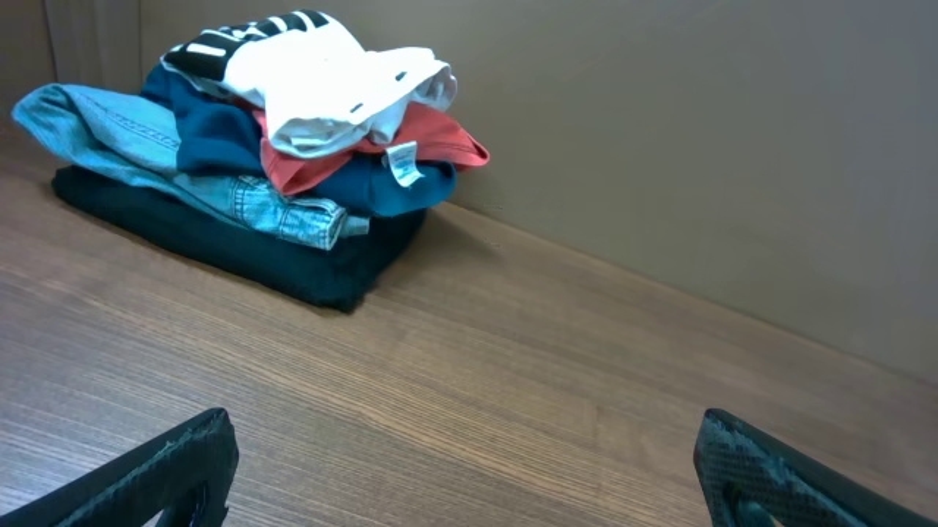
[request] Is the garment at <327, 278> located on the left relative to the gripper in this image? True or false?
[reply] True
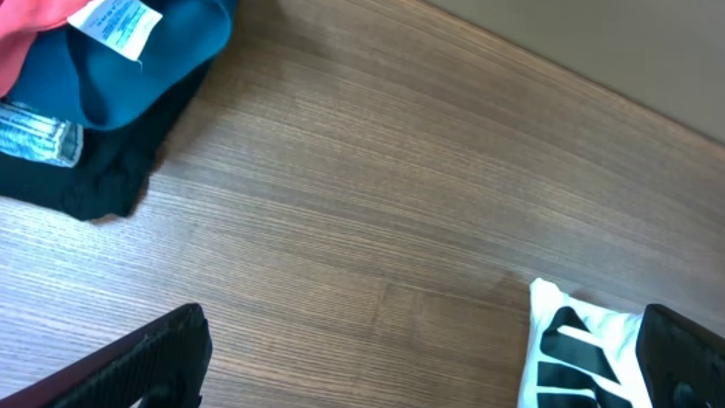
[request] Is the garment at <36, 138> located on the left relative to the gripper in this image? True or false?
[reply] True
